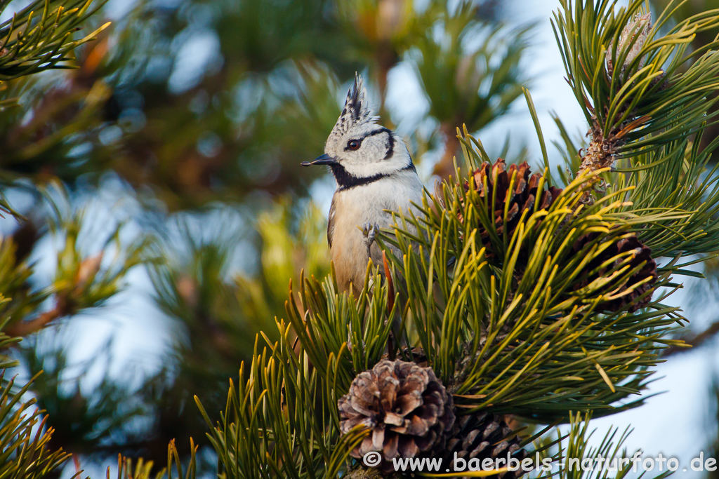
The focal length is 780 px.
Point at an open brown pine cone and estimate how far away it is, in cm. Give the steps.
Position in the image: (398, 412)
Edge pixels: (338, 402), (453, 420)
Size in pixels = √((453 − 338)² + (420 − 402)²) = 116 px
Actual size ≈ 4.0 cm
Depth = focal length × actual size ÷ size in pixels = 780 × 4.0 ÷ 116 = 26.9 cm
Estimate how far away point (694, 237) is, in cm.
29.3
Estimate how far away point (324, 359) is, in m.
0.287
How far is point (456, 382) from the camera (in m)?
0.282
